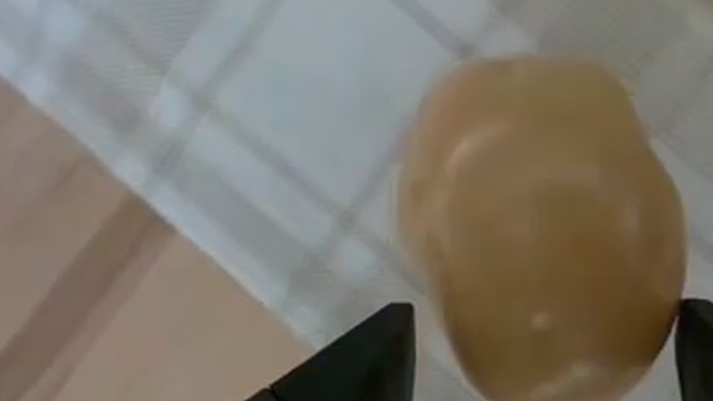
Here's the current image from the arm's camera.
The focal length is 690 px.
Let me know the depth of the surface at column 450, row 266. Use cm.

I'd say 9.7 cm.

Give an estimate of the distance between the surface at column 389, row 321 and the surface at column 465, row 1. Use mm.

About 60 mm.

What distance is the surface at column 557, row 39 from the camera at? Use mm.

The depth is 117 mm.

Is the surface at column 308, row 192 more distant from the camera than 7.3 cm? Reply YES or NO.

YES

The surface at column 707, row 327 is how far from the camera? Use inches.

The depth is 3.3 in.

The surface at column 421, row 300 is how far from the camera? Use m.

Roughly 0.128 m.

